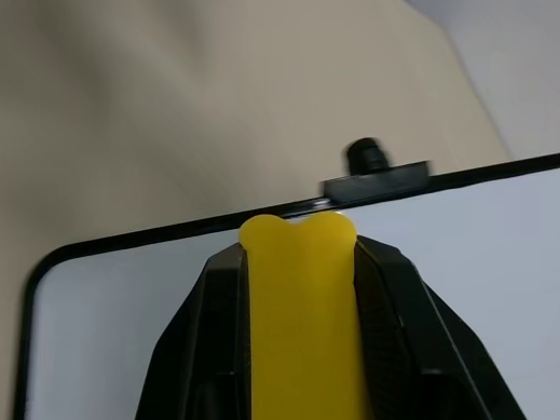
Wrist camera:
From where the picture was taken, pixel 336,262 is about 0.096 meters away.
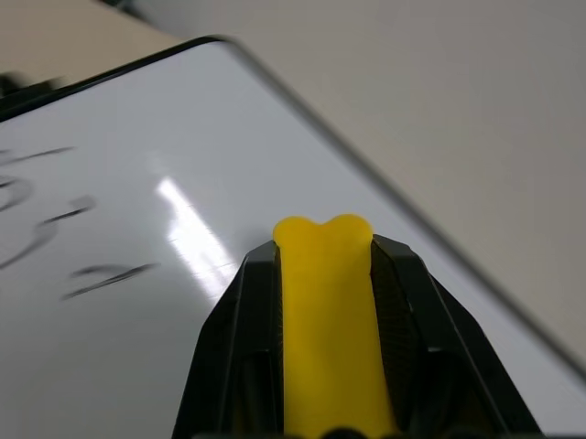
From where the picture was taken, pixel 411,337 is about 0.064 meters away.
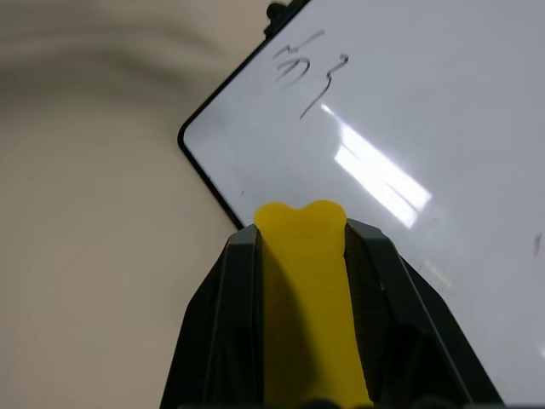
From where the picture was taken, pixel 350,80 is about 0.172 meters away.
